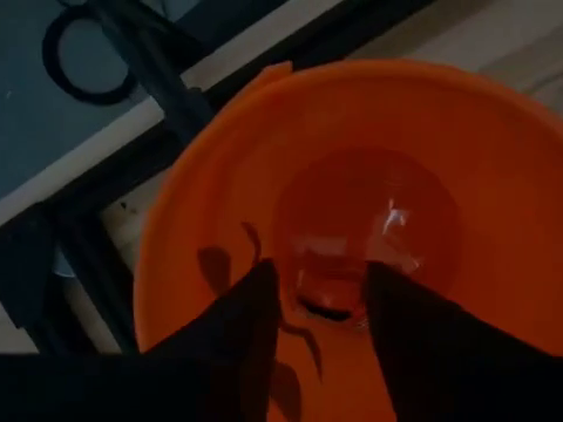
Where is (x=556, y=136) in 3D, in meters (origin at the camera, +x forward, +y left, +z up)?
(0.089, -0.066, 0.018)

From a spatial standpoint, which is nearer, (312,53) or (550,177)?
(550,177)

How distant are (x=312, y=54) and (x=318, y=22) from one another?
0.61 inches

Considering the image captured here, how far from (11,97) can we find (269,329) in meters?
1.465

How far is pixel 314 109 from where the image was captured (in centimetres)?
11.6

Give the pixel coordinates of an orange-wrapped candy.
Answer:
(324,287)

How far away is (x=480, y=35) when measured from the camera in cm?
19.0

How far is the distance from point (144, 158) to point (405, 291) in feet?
0.597

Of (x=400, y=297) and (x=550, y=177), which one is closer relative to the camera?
(x=400, y=297)

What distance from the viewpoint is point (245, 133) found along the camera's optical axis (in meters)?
0.116

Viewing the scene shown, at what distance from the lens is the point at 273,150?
0.137 m

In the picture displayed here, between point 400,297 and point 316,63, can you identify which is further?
point 316,63

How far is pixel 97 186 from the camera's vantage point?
228 millimetres

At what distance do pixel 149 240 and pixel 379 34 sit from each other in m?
0.162

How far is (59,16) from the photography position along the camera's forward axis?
1134mm

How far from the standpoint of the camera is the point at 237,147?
0.121 m

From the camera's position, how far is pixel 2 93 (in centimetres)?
121.7

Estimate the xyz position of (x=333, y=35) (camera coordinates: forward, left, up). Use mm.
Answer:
(196, -27, 91)
